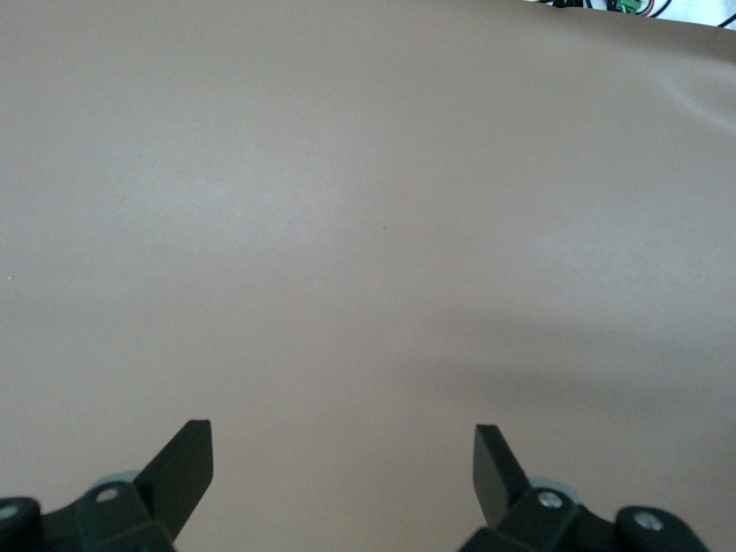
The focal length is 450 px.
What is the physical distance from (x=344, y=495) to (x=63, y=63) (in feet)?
2.360

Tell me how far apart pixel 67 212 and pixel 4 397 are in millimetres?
282

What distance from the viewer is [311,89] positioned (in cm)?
60.8

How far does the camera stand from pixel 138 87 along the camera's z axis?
0.609m

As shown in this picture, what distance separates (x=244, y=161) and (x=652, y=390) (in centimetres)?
66.0

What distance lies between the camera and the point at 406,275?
62.2 cm

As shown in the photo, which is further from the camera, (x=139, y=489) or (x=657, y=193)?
(x=657, y=193)

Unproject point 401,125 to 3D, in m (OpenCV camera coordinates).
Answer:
(0.042, -0.213, 0.610)

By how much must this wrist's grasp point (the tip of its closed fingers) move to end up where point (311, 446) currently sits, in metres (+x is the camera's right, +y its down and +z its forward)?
(-0.076, 0.175, 0.473)

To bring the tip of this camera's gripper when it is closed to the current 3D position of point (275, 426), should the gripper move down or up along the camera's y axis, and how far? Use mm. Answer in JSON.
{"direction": "down", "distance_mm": 145}

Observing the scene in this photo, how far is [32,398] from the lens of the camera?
24.99 inches

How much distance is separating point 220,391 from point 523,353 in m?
0.434

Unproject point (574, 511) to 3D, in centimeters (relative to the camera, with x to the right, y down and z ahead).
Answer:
(4.7, 5.3, 10.1)

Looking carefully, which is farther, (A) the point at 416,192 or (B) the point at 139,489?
(A) the point at 416,192

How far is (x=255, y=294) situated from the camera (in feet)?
2.050

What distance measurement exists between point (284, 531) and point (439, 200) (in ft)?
1.725

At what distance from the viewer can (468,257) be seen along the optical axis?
2.035 ft

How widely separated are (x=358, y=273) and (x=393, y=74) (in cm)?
27.6

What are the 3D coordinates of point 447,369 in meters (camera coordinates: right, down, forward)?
(0.108, 0.125, 0.629)

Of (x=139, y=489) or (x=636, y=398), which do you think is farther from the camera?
(x=636, y=398)

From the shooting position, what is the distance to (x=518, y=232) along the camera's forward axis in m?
0.618

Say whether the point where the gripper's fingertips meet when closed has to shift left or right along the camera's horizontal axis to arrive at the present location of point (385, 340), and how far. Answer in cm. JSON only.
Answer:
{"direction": "right", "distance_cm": 3.0}

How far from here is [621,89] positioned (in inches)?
23.84

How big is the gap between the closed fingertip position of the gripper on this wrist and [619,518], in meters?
0.093

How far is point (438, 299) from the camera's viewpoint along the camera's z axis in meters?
0.624
